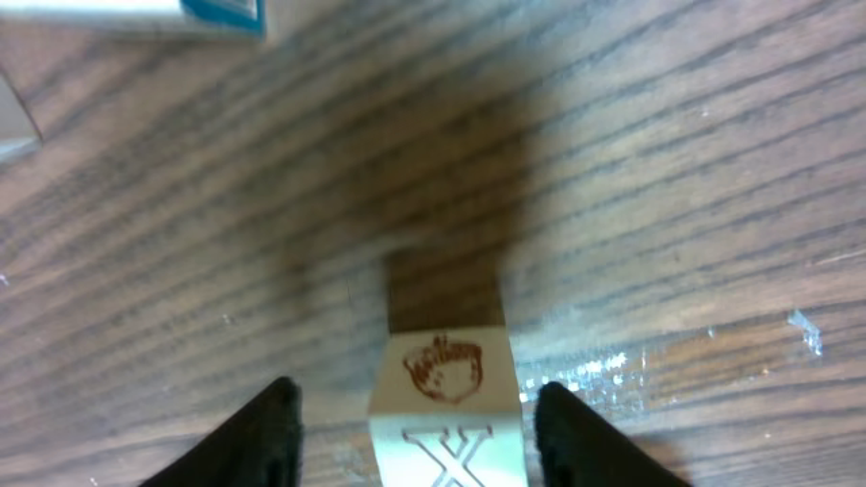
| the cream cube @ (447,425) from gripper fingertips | 1.1 centimetres |
